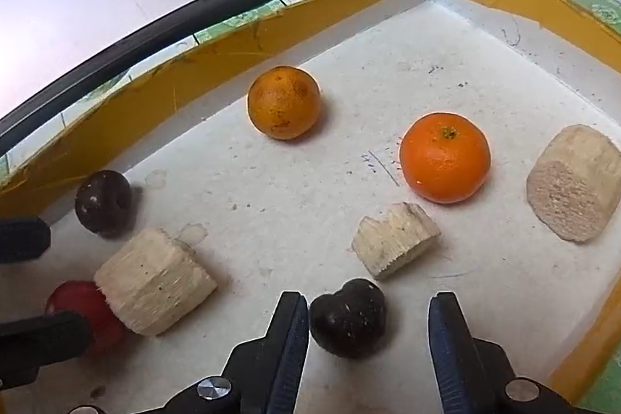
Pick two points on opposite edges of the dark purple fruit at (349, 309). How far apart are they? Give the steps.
Real span ≈ 2.6 cm
Opposite edges: (349, 280), (349, 359)
Span in pixels = 359 − 280 = 79 px
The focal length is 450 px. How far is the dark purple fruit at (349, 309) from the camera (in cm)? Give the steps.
Depth = focal length × real span ÷ span in pixels = 450 × 2.6 ÷ 79 = 14.8 cm
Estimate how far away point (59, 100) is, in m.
0.22
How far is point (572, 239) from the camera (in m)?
0.16
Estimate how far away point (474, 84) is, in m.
0.21
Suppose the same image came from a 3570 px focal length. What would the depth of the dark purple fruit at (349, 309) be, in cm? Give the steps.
Depth = focal length × real span ÷ span in pixels = 3570 × 2.6 ÷ 79 = 117.5 cm
